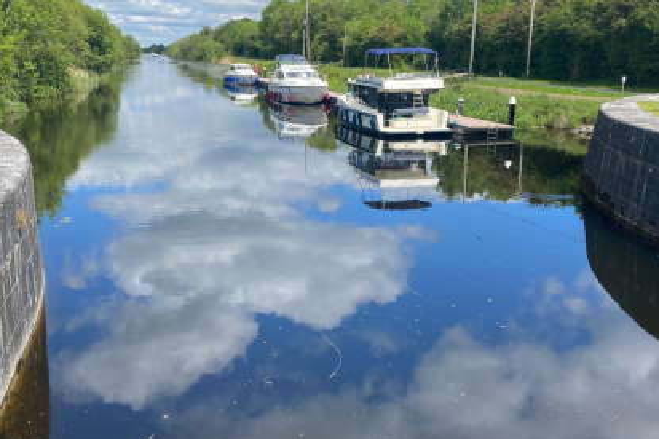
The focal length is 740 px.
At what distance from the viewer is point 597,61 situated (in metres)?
60.3

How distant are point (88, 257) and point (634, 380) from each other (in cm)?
1119

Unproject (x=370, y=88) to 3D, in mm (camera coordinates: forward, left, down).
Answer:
(37092, -2046, -6498)

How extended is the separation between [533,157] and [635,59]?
88.0 feet

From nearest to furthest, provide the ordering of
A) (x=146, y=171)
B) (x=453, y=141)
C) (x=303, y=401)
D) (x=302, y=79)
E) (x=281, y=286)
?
(x=303, y=401), (x=281, y=286), (x=146, y=171), (x=453, y=141), (x=302, y=79)

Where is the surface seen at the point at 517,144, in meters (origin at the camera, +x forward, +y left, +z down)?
(35.60, -8.91, -3.55)

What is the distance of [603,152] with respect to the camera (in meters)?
23.7

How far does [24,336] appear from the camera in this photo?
35.6 ft

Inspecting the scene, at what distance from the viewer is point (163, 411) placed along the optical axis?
969 cm

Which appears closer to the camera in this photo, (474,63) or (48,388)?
(48,388)

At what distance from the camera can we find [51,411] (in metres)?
9.59

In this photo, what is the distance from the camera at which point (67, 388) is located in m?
10.2

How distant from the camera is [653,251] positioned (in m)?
18.2

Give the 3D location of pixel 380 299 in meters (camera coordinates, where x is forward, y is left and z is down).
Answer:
(14.00, -0.96, 1.51)

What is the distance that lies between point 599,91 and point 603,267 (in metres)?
35.7

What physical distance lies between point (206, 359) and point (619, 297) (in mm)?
8547

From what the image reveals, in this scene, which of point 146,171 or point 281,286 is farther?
point 146,171

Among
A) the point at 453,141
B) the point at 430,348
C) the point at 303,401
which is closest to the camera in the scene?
the point at 303,401

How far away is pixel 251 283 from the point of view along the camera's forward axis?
14.7 m

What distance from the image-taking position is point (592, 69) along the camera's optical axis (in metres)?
61.1

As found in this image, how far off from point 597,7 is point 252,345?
54.7 metres

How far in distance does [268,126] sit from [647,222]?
2666cm

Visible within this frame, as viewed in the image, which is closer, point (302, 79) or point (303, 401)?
point (303, 401)
